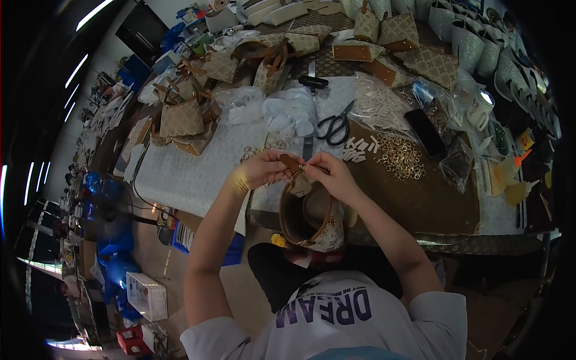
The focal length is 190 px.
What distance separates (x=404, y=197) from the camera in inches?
16.02

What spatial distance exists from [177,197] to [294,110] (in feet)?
1.82

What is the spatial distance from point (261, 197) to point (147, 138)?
3.314ft

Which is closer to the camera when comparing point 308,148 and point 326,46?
point 308,148

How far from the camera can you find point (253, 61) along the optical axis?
0.67m

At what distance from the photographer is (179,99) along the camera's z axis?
681 millimetres

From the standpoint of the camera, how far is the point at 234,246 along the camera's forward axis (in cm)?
130.7

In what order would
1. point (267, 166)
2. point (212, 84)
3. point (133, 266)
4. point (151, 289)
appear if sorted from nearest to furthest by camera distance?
1. point (267, 166)
2. point (212, 84)
3. point (151, 289)
4. point (133, 266)

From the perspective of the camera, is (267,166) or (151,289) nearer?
(267,166)

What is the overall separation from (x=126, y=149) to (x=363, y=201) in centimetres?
163.0

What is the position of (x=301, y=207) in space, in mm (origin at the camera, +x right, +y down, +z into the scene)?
(42, 50, 427)

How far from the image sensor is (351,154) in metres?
0.49

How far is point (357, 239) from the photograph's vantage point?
43.7 centimetres

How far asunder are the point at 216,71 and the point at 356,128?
1.800ft

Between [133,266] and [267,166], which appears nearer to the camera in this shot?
[267,166]

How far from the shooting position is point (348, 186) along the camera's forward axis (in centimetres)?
33.2

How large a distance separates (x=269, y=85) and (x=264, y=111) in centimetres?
15.2

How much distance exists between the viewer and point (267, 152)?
15.22 inches

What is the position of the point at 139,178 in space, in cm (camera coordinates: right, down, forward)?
(-83.3, -4.5, 82.7)

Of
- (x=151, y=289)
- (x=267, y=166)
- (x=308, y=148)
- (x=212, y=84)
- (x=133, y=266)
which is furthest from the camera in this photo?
(x=133, y=266)

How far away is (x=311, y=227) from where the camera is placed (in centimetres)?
39.1

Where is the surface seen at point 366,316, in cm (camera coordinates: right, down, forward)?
(13.0, 20.4, 21.5)

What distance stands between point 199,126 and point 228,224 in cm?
45.7
